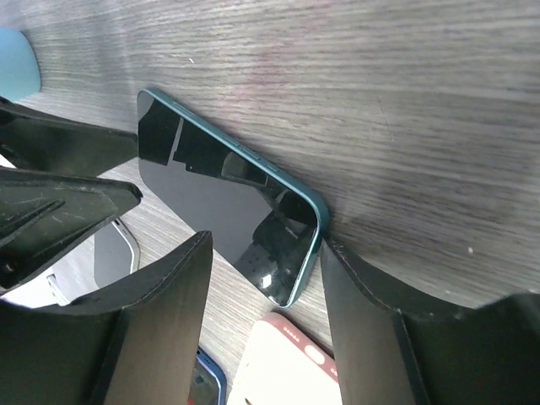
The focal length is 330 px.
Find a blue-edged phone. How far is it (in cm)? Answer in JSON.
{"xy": [208, 381], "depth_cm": 28.2}
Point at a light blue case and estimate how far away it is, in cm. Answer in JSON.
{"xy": [19, 69], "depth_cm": 30.5}
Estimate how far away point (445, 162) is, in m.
0.11
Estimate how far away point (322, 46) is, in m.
0.12
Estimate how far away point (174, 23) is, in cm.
16.9
